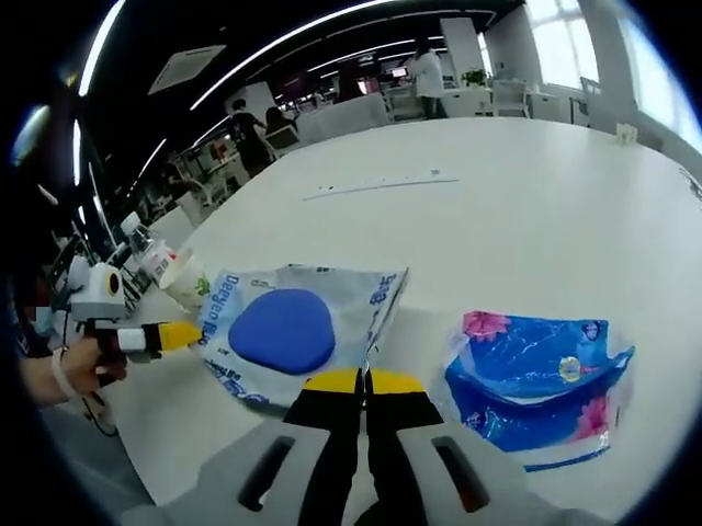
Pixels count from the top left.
Am I right that the blue tissue pack at 534,376 is closer to the camera than the point at 527,208, or not? (yes/no)
=> yes
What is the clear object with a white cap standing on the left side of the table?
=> It is a plastic bottle.
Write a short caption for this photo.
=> A gripper with yellow tips reaches over two soft packets on a white table in a busy office.
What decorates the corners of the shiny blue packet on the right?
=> Pink flowers
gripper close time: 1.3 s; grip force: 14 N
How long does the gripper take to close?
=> The gripper takes 1.3 s to close.
The surface at 535,346 and the surface at 402,115: which of them is farther from the lens? Use a full sentence.
=> Between the surface at 535,346 and the surface at 402,115, the one lying at greater depth is the surface at 402,115.
Give me the difference in range between the surface at 269,250 and the surface at 272,278, the first being farther. I need it in mm. No need to be exact. Use a full sentence.
=> How much farther the surface at 269,250 is than the surface at 272,278 from the camera: 119 millimeters.
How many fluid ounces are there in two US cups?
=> There are 16 US fluid ounces in two US cups.
Does the surface at 502,357 lie beyond 300 millimeters of the camera? (yes/no)
=> no
